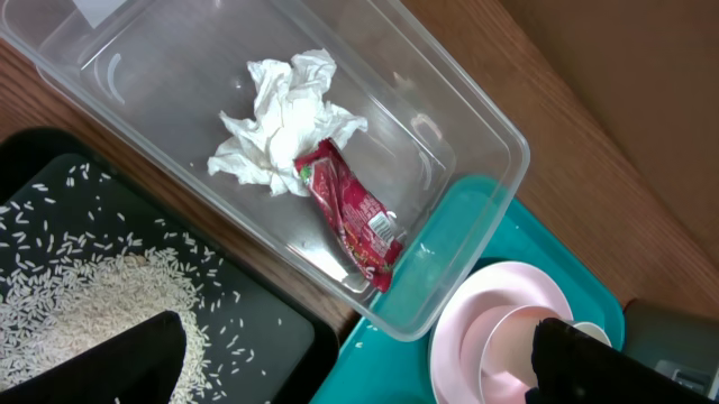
[INFO] sideways and up-down end effector shift to the white tissue @ (298, 121): left: 4.7 centimetres / up: 0.6 centimetres
[INFO] lateral correction for the red wrapper @ (355, 213): left: 0.4 centimetres
[INFO] camera range to the red wrapper @ (355, 213): 30.9 centimetres
[INFO] fingers to the white tissue @ (298, 121) forward along the gripper's pointing direction: 20.4 centimetres
